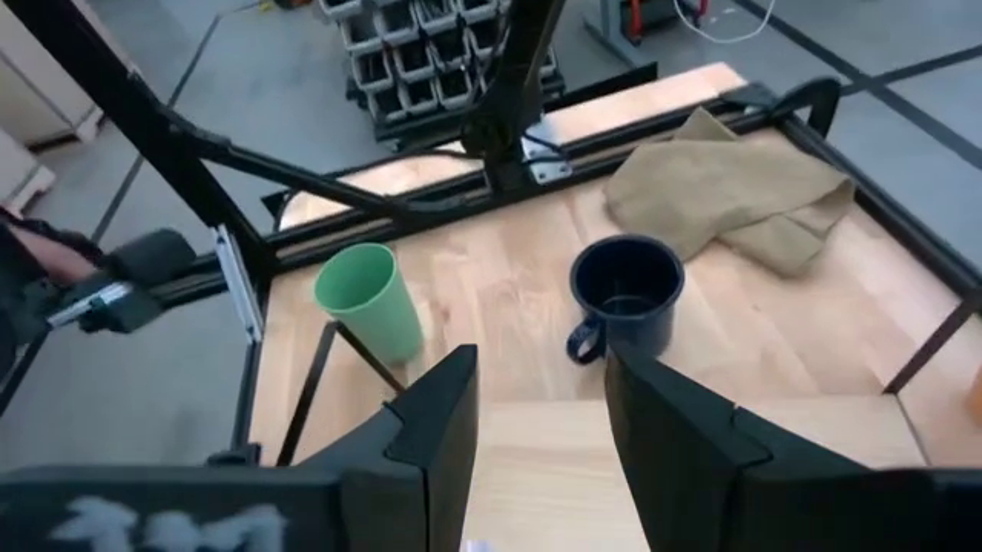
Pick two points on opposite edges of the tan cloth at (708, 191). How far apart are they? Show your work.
True size ≈ 23.4 cm
Edge pixels: (629, 158), (824, 239)
Size in the image = sqrt((824 - 629)^2 + (239 - 158)^2) = 211 px
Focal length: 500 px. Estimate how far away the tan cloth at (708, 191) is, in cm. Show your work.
Distance from the camera = focal length * true size / size in the image = 500 * 23.4 / 211 = 55.5 cm
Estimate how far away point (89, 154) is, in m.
3.143
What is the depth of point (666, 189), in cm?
58.8
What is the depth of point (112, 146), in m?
3.149
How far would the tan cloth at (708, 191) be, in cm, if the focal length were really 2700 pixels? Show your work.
Distance from the camera = focal length * true size / size in the image = 2700 * 23.4 / 211 = 299.4 cm
